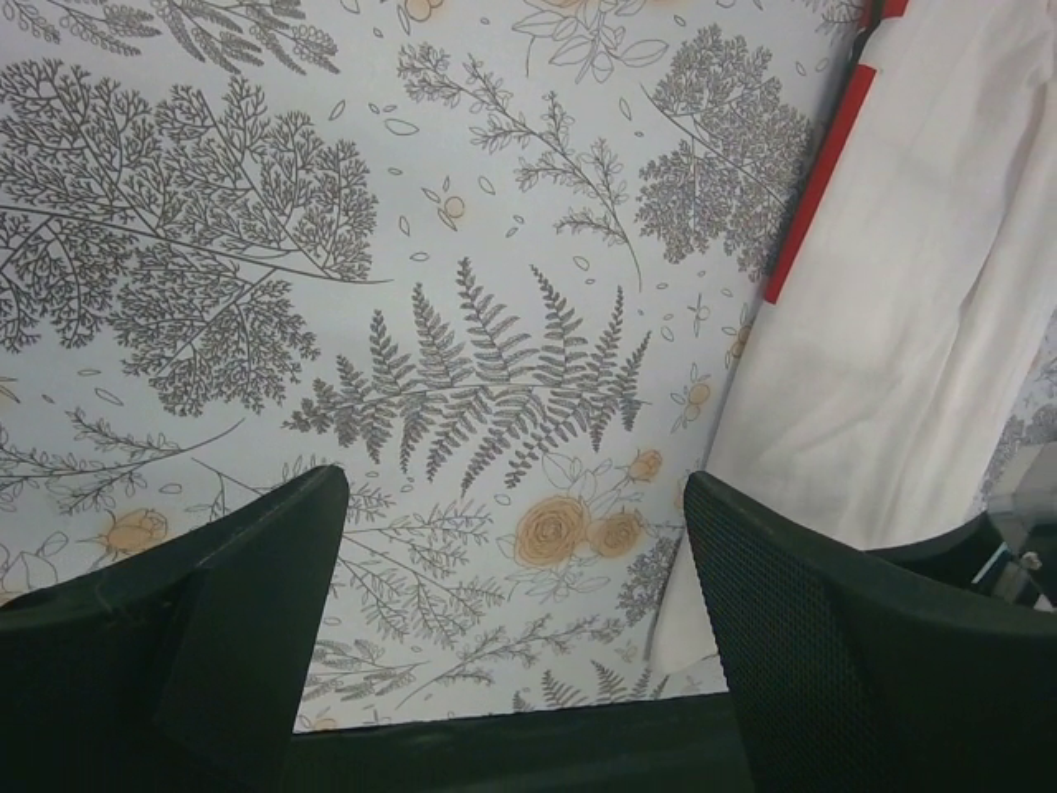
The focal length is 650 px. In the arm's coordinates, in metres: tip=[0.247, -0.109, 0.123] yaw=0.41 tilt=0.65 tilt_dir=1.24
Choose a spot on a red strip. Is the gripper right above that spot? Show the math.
Red strip: pixel (864, 75)
Where the gripper would land: (378, 346)
Gap right in the image: about 0.208 m
Gap up in the image: about 0.095 m
Image right, in the arm's axes = (cos(yaw), sin(yaw)) = (cos(0.41), sin(0.41)) = (0.917, 0.399)
Image up, in the arm's axes = (-sin(yaw), cos(yaw)) = (-0.399, 0.917)
Move = gap right * image right + gap up * image up = 0.208 * (0.917, 0.399) + 0.095 * (-0.399, 0.917) = (0.153, 0.170) m
Goal = tip + move = (0.247, -0.109) + (0.153, 0.170) = (0.400, 0.061) m
Length of the move = sqrt(0.153^2 + 0.170^2) = 0.229 m
Lined up (within 0.02 m)? 0.229 >= 0.02, so no
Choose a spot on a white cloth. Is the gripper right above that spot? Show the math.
White cloth: pixel (879, 379)
Where the gripper would land: (378, 346)
Gap right in the image: about 0.288 m
Gap up in the image: about -0.060 m
Image right, in the arm's axes = (cos(yaw), sin(yaw)) = (cos(0.41), sin(0.41)) = (0.917, 0.399)
Image up, in the arm's axes = (-sin(yaw), cos(yaw)) = (-0.399, 0.917)
Move = gap right * image right + gap up * image up = 0.288 * (0.917, 0.399) + (-0.060) * (-0.399, 0.917) = (0.288, 0.060) m
Goal = tip + move = (0.247, -0.109) + (0.288, 0.060) = (0.535, -0.049) m
Length of the move = sqrt(0.288^2 + 0.060^2) = 0.294 m
Lined up (within 0.02 m)? 0.294 >= 0.02, so no
